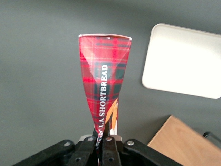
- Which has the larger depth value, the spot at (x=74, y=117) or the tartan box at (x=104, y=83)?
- the spot at (x=74, y=117)
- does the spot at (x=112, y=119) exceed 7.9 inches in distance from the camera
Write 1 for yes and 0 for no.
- 0
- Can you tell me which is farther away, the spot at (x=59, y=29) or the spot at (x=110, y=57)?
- the spot at (x=59, y=29)
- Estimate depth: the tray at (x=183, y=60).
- approximately 22.4 inches
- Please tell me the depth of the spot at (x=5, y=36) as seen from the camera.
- approximately 20.7 inches
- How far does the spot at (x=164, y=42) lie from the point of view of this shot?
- approximately 21.8 inches
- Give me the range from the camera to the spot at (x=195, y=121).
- approximately 24.4 inches
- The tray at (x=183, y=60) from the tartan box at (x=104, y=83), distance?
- approximately 22.4 inches
